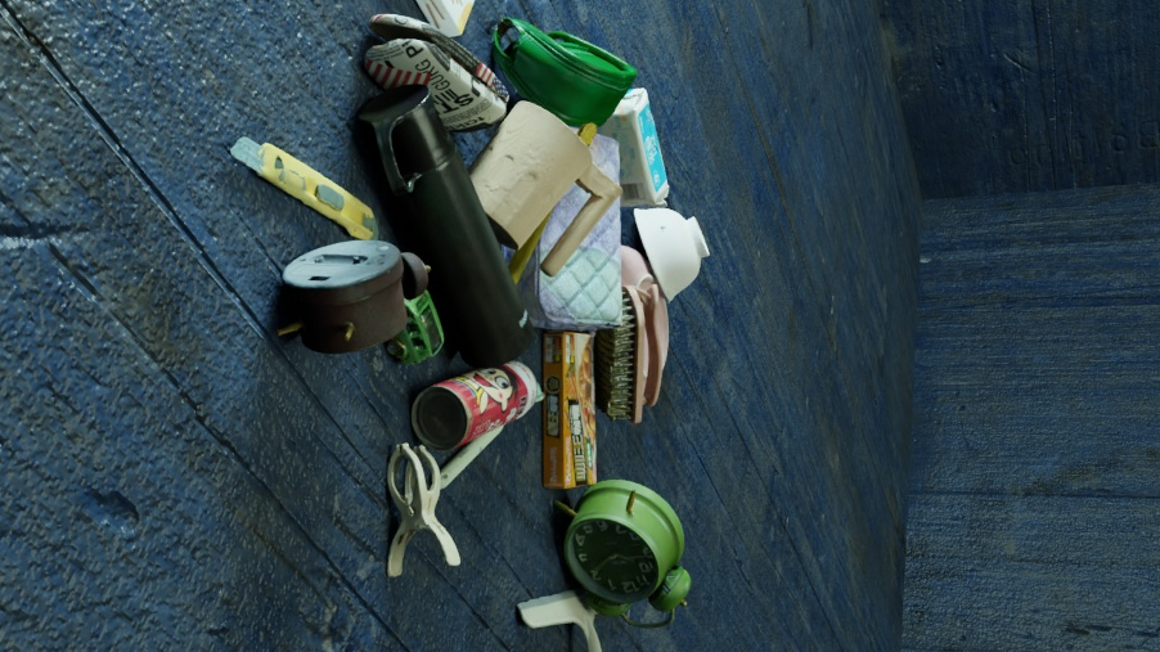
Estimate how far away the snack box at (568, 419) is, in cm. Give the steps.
Edges: (567, 331), (569, 489)
Actual size across the view ≈ 16.0 cm
Size in pixels = √((569 − 567)² + (489 − 331)²) = 158 px
Focal length ≈ 1180 px
Distance = focal length × actual size ÷ size in pixels = 1180 × 16.0 ÷ 158 = 119.5 cm
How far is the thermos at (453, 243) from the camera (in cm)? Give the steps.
Edges: (382, 92), (502, 365)
Actual size across the view ≈ 24.1 cm
Size in pixels = √((502 − 382)² + (365 − 92)²) = 298 px
Distance = focal length × actual size ÷ size in pixels = 1180 × 24.1 ÷ 298 = 95.4 cm
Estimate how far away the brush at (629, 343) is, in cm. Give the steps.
Edges: (626, 287), (635, 422)
Actual size across the view ≈ 14.2 cm
Size in pixels = √((635 − 626)² + (422 − 287)²) = 135 px
Distance = focal length × actual size ÷ size in pixels = 1180 × 14.2 ÷ 135 = 124.1 cm
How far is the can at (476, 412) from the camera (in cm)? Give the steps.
Edges: (413, 431), (533, 373)
Actual size across the view ≈ 11.2 cm
Size in pixels = √((533 − 413)² + (431 − 373)²) = 133 px
Distance = focal length × actual size ÷ size in pixels = 1180 × 11.2 ÷ 133 = 99.4 cm
